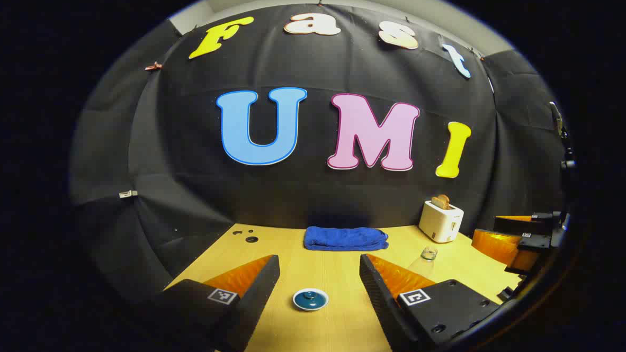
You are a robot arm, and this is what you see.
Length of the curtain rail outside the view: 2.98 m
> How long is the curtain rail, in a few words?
2.98 m
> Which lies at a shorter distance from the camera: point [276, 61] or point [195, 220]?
Point [276, 61].
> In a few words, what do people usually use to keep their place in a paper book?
A bookmark
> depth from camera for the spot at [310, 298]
28.9 cm.
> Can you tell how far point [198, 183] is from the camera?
62.8 cm.
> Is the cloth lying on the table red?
No, the cloth is blue.
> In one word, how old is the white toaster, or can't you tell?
Unknown
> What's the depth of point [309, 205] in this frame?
66.9 cm.
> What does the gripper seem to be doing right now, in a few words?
Possibly reaching toward a small teal object
